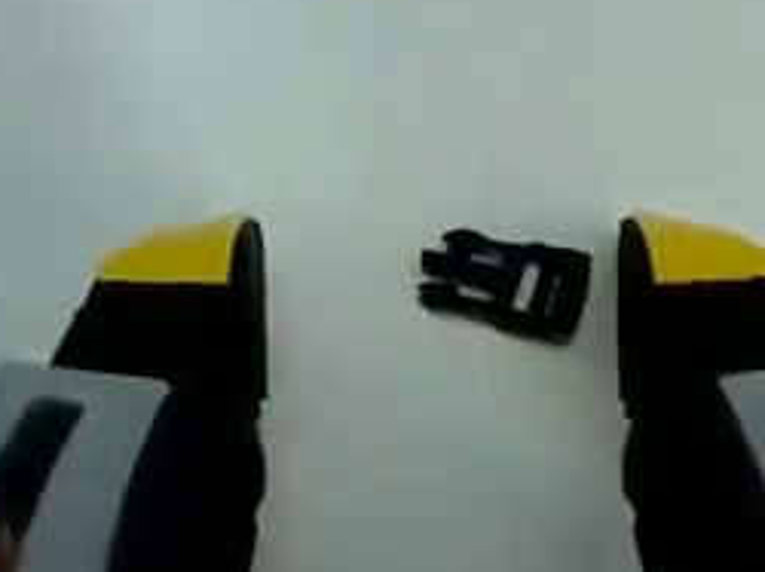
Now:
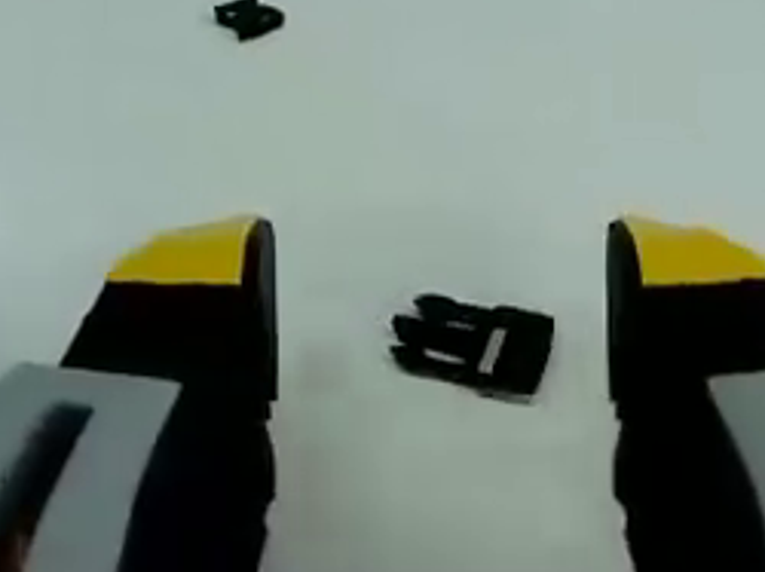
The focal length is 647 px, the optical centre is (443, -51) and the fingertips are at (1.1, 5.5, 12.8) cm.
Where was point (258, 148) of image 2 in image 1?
[396, 71]
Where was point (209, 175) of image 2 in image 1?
[341, 91]
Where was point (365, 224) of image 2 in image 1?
[465, 167]
